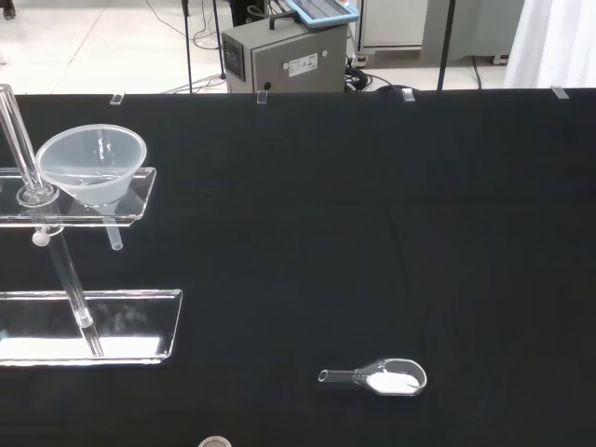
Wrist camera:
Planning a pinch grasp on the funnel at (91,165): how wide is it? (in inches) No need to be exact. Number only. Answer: 3
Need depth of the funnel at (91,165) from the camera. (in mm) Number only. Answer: 518
